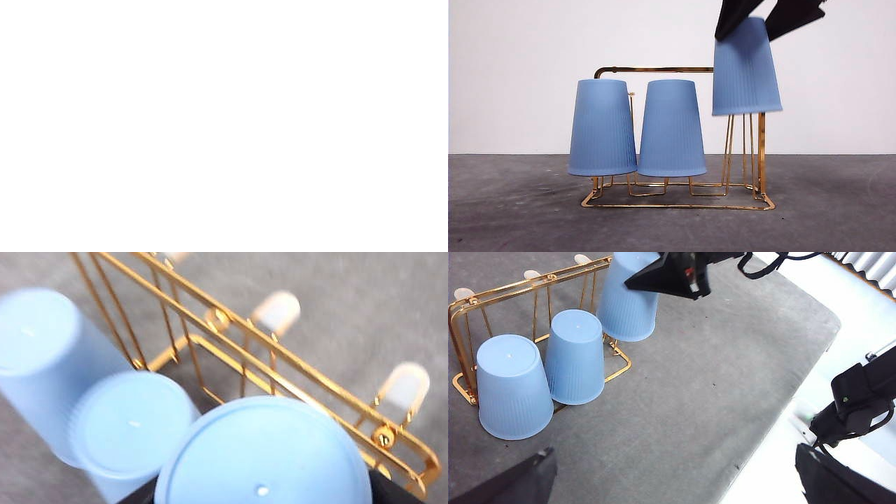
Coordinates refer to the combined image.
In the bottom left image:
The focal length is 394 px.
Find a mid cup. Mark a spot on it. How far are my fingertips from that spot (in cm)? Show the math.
Where the fingertips would meet: pixel (269, 486), depth: about 12.3 cm
Mid cup: pixel (129, 428), depth: about 18.7 cm
Ahead = object depth - fingertip depth = 18.7 - 12.3 = 6.4 cm
Right of the fingertips: about -6.6 cm
Down from the fingertips: about -1.2 cm
Straight-line distance = sqrt(ahead^2 + right^2 + down^2) = sqrt(6.4^2 + (-6.6)^2 + (-1.2)^2) = 9.3 cm
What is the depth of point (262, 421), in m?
0.113
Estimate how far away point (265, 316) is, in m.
0.214
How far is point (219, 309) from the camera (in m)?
0.184
